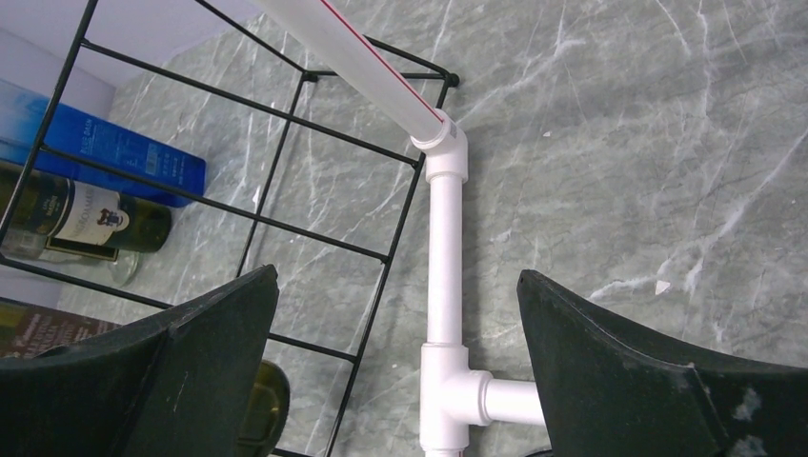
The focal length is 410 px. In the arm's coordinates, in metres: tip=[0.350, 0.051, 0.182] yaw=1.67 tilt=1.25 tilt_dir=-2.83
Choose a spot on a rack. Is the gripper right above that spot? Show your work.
Rack: at (435, 73)
Going straight down, the gripper lands at: (535, 320)
Gap right in the image ≈ -0.071 m
Gap up in the image ≈ 0.229 m
Image right, in the arm's axes = (cos(yaw), sin(yaw)) = (cos(1.67), sin(1.67)) = (-0.099, 0.995)
Image up, in the arm's axes = (-sin(yaw), cos(yaw)) = (-0.995, -0.099)
Move = gap right · image right + gap up · image up = -0.071 · (-0.099, 0.995) + 0.229 · (-0.995, -0.099) = (-0.221, -0.093) m
Target = tip + move = (0.350, 0.051) + (-0.221, -0.093) = (0.129, -0.042) m
Distance to move = √((-0.221)² + (-0.093)²) = 0.240 m
Lined up (within 0.02 m)? 0.240 ≥ 0.02, so no
